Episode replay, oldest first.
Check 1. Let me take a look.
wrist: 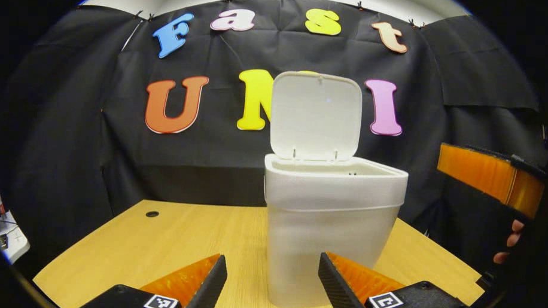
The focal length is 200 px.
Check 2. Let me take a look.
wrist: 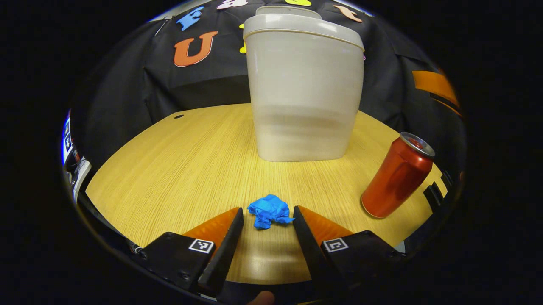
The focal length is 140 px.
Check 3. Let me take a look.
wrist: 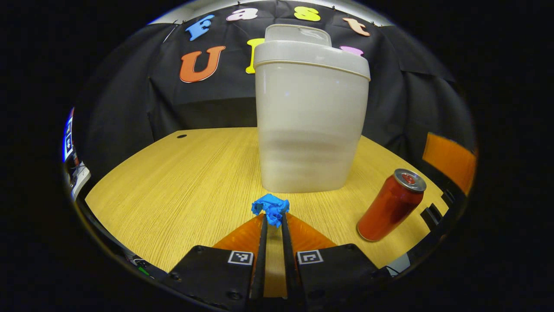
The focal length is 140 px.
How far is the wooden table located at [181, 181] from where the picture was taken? About 0.246 m
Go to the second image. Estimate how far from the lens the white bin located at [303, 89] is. About 0.152 m
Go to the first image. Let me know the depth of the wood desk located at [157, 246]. About 0.362 m
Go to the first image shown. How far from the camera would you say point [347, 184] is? About 0.183 m
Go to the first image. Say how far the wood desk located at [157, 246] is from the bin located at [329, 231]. About 0.428 m
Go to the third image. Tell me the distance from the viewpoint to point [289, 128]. About 0.181 m
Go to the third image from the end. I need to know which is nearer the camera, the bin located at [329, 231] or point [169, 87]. The bin located at [329, 231]
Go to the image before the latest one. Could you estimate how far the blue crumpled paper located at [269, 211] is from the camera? About 0.129 m
